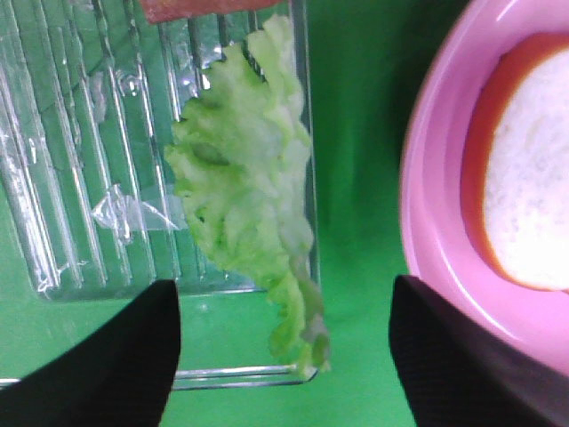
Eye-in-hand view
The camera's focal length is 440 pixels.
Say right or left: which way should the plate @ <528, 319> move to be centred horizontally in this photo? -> Left.
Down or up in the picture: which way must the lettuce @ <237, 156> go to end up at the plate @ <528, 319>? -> Down.
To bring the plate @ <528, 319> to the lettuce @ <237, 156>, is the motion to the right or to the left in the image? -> Left.
